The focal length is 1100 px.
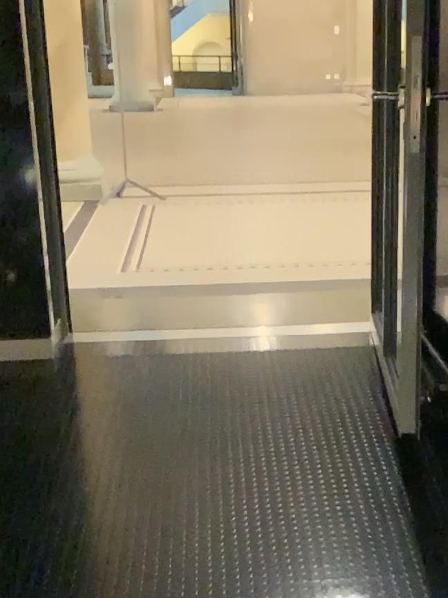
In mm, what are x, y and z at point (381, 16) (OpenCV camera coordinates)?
(532, -946, 3731)

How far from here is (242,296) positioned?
195 inches

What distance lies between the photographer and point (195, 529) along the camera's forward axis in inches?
119

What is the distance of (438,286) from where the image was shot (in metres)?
4.05

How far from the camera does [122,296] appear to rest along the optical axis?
501cm

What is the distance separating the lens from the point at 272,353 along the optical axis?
4.47 m

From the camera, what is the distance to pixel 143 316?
4867 millimetres

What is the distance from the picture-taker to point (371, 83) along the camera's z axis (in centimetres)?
384

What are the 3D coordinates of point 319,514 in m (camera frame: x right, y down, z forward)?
(0.27, 0.61, 3.08)

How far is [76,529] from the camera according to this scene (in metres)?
3.07

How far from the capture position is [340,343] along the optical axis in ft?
14.9
